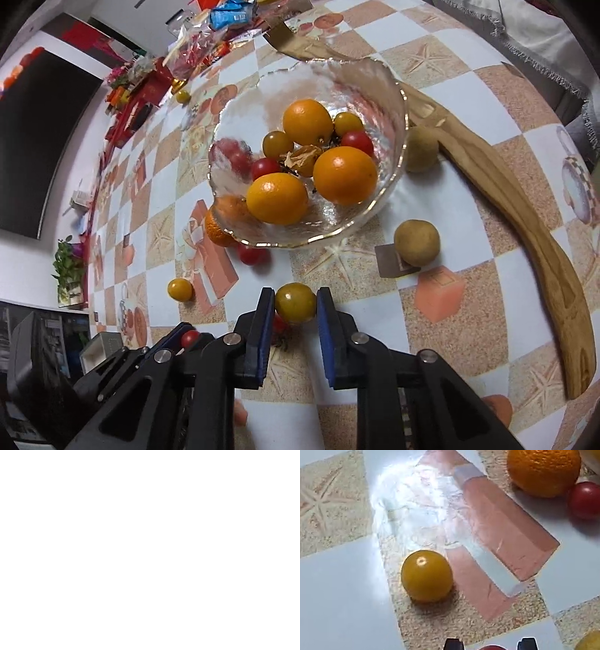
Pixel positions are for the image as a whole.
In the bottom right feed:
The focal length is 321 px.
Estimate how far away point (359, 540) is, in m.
0.149
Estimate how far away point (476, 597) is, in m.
0.140
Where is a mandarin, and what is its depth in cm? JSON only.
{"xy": [544, 463], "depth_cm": 14.2}
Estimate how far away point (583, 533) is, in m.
0.156
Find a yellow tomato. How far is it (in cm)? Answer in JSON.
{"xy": [427, 575], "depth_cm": 12.6}
